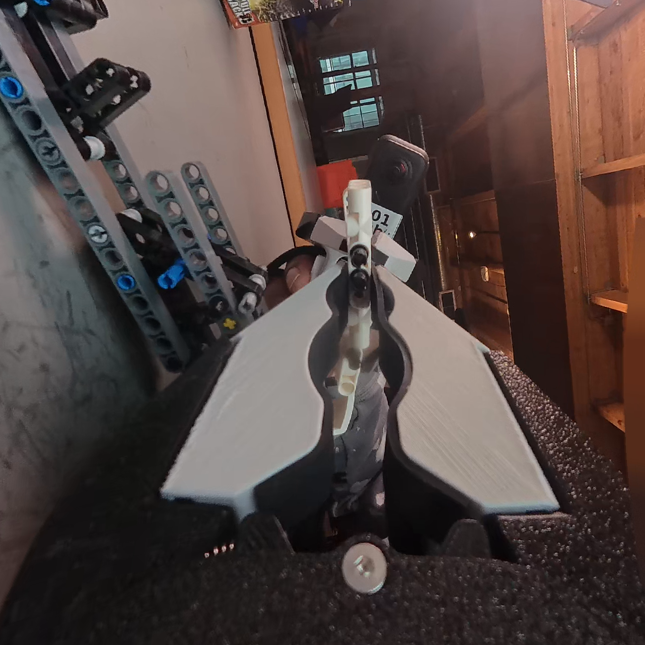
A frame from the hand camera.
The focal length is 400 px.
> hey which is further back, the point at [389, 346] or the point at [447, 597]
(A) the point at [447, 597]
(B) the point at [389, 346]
B
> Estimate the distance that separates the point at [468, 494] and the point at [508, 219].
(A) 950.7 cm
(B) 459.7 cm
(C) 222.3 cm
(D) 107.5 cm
B
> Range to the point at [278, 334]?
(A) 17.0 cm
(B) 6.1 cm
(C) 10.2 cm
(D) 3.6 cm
C
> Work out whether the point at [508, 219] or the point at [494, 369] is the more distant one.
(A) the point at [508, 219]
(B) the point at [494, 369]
A
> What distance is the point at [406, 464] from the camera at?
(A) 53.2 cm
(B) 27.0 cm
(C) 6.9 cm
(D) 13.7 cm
C
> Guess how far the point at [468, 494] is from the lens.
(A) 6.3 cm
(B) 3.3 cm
A
